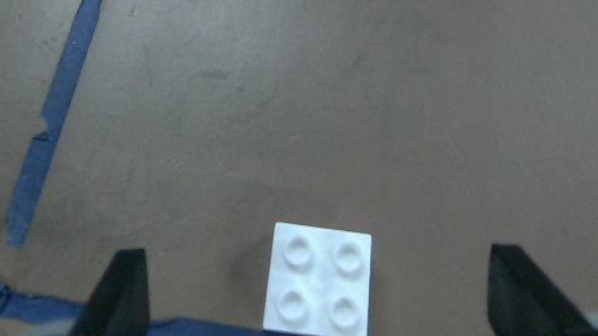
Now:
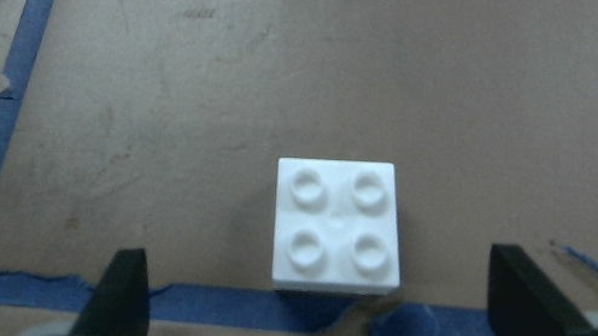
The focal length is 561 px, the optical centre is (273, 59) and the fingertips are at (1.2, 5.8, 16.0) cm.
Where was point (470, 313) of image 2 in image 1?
out of view
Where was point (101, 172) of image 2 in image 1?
[123, 215]
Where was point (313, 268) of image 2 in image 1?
[297, 322]
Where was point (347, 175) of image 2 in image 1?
[332, 243]
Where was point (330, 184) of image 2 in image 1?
[317, 250]
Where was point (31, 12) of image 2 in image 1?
[68, 61]
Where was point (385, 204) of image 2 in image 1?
[361, 271]
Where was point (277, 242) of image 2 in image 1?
[269, 295]
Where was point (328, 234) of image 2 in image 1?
[311, 293]
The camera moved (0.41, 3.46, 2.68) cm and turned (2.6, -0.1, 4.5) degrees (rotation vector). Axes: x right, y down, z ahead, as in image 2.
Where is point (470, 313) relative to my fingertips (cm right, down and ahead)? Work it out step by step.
Match in image 1: out of view, so can't triangulate
Estimated depth: about 15.4 cm
Right of the camera = (x - centre x) * depth / focal length = (470 - 273) * 15.4 / 561 = 5.4 cm
Down from the camera = (y - centre y) * depth / focal length = (313 - 59) * 15.4 / 561 = 7.0 cm
From the fingertips = (right, down, depth) - fingertips = (5.4, 7.0, 15.4) - (1.2, 5.8, 16.0) = (4.2, 1.2, -0.6) cm
Would closing now pinch that exact spot? maybe
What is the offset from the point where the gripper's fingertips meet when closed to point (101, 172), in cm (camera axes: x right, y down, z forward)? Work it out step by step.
Match in image 1: (123, 215)
Lens distortion: small
With the camera's turn undone = (123, 215) rotated by (-2.6, 0.1, -4.5) degrees = (136, 254)
Shift in y = 254 - 172 = 82 px
Pixels from centre = 254 - 59 = 195 px
Depth = (focal length * move down - pixels from centre * move ahead) / shift = (561 * 3.46 - 195 * 2.68) / 82 = (1941.06 - 522.6) / 82 = 1418.46 / 82 = 17.3 cm
Right of the camera = (x - centre x) * depth / focal length = (101 - 273) * 17.3 / 561 = -5.3 cm
Down from the camera = (y - centre y) * depth / focal length = (172 - 59) * 17.3 / 561 = 3.5 cm
From the fingertips = (right, down, depth) - fingertips = (-5.3, 3.5, 17.3) - (1.2, 5.8, 16.0) = (-6.5, -2.3, 1.3) cm
Would closing now pinch that exact spot? no
